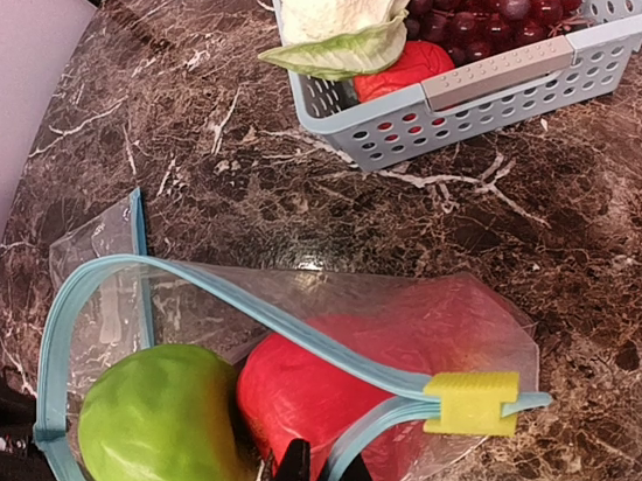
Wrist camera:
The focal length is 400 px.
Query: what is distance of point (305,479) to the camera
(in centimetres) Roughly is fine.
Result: 7 cm.
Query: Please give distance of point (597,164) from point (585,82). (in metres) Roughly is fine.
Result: 0.05 m.
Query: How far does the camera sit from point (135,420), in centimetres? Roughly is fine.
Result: 11 cm.
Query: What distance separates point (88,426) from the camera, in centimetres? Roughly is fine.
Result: 12 cm.
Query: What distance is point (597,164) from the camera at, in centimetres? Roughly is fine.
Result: 21 cm.
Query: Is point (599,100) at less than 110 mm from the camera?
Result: No.
